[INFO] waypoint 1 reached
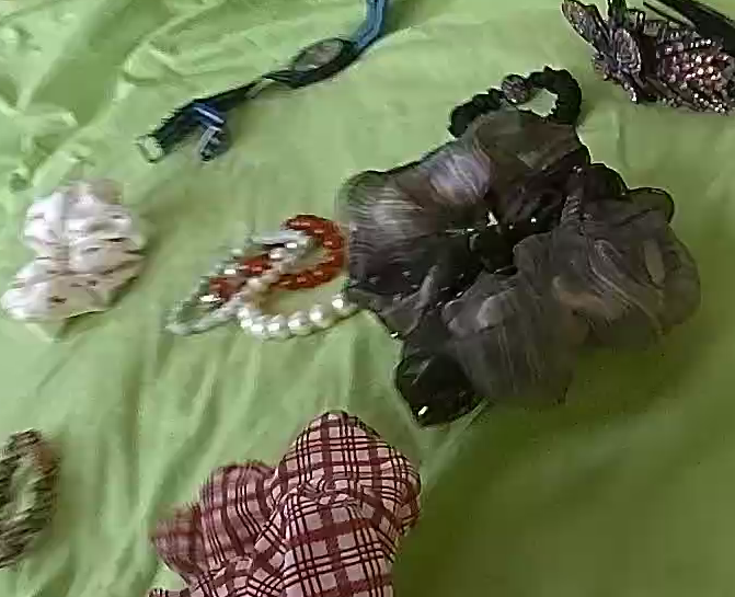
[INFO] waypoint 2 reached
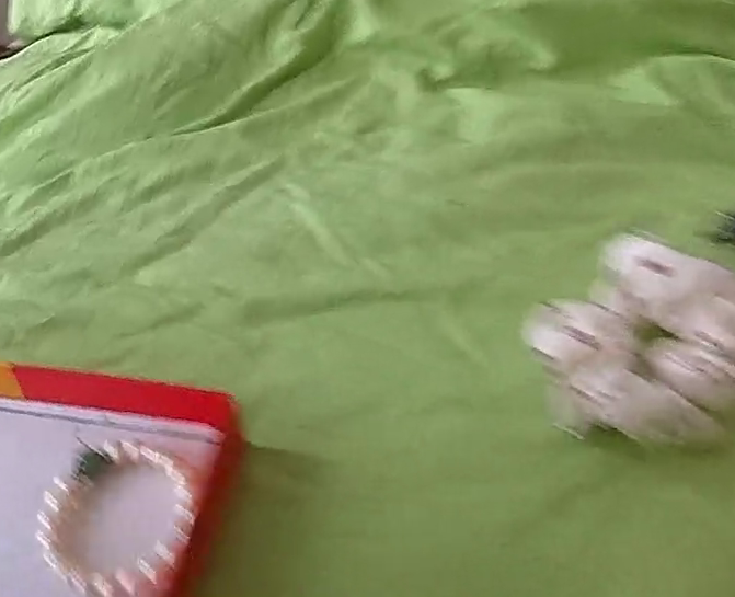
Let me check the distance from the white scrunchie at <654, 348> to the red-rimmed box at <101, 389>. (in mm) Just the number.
216
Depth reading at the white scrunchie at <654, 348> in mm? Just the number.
230
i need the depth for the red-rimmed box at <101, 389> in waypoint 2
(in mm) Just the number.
258
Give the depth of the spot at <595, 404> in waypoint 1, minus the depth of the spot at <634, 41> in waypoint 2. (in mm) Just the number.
-207
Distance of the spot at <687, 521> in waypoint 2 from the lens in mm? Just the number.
208
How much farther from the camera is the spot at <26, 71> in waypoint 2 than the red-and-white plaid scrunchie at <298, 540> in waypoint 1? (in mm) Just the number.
401
